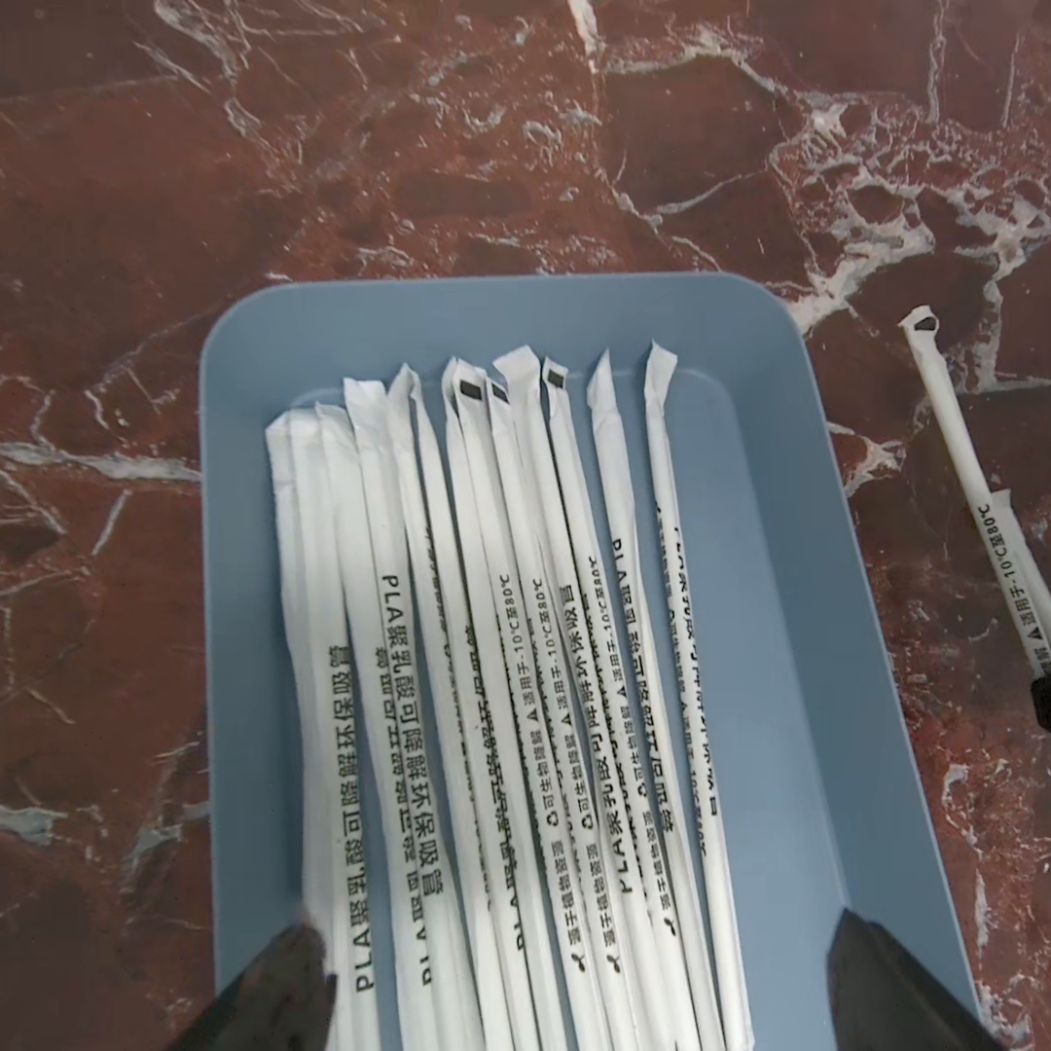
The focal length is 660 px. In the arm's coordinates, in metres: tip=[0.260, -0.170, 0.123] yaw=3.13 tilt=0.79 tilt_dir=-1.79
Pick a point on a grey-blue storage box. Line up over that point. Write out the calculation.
Grey-blue storage box: pixel (817, 776)
Spot straight below the gripper: (507, 876)
Gap right in the picture ≈ 0.104 m
Gap up in the picture ≈ 0.026 m
Picture right, in the arm's axes = (cos(yaw), sin(yaw)) = (cos(3.13), sin(3.13)) = (-1.000, 0.012)
Picture up, in the arm's axes = (-sin(yaw), cos(yaw)) = (-0.012, -1.000)
Move = gap right * picture right + gap up * picture up = 0.104 * (-1.000, 0.012) + 0.026 * (-0.012, -1.000) = (-0.104, -0.025) m
Goal = tip + move = (0.260, -0.170) + (-0.104, -0.025) = (0.156, -0.195) m
Length of the move = sqrt((-0.104)^2 + (-0.025)^2) = 0.107 m
Lined up to begin with (within 0.02 m)? 0.107 >= 0.02, so no
